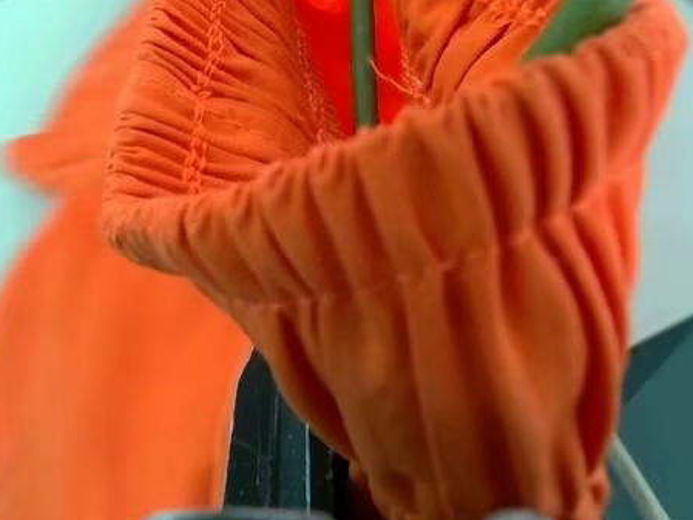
does point 463,503 sit further than 20 centimetres away from the lens
(Y/N) N.
Find the depth of point 116,189. I need it in cm. Roughly 9.1 centimetres.
How far are point 116,189 and point 436,67 from each other, in cm? Roughly 5.4 centimetres.
Which lies at the greater depth: point 436,67 or point 236,423? Point 436,67.
What's the camera's distance to point 550,93, in cm? Roughly 6.4 centimetres.
